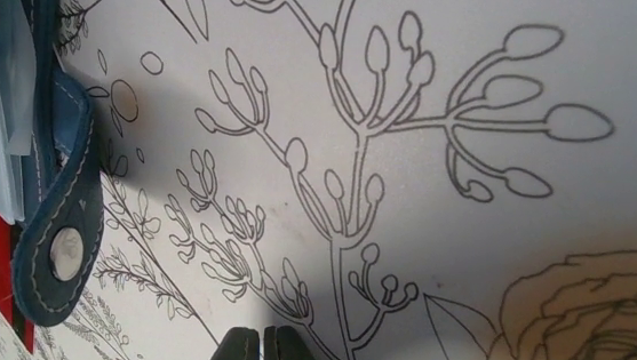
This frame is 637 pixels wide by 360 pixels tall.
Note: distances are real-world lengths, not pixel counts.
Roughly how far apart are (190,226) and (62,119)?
0.042m

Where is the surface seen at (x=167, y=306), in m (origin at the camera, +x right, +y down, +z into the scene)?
(-0.037, 0.031, 0.117)

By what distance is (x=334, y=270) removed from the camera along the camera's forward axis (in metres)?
0.081

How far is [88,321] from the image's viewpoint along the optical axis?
0.151 meters

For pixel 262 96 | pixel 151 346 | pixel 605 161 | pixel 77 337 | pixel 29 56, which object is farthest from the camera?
pixel 77 337

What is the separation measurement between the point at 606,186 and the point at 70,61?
10.2 cm

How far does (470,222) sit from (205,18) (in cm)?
5.0

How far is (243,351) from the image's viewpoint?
0.261ft

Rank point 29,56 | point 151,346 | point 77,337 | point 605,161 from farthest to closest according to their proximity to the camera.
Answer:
point 77,337 > point 151,346 > point 29,56 > point 605,161

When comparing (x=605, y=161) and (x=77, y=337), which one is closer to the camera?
(x=605, y=161)

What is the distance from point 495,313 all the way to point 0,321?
23.5 cm

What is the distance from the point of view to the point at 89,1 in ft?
0.302

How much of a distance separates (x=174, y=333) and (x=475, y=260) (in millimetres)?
83

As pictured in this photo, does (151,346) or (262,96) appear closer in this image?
(262,96)

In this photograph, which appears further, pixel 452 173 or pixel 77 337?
pixel 77 337

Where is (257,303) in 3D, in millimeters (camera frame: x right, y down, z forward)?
(-12, 24, 96)

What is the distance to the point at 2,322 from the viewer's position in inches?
8.48

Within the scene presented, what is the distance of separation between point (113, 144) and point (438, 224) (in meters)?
0.073

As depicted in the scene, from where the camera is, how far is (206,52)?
0.261 feet

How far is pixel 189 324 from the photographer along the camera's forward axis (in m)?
0.114

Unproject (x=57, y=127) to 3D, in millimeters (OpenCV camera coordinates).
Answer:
(-62, -13, 110)

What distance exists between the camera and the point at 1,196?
0.412 ft

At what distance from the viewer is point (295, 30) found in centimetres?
6.9
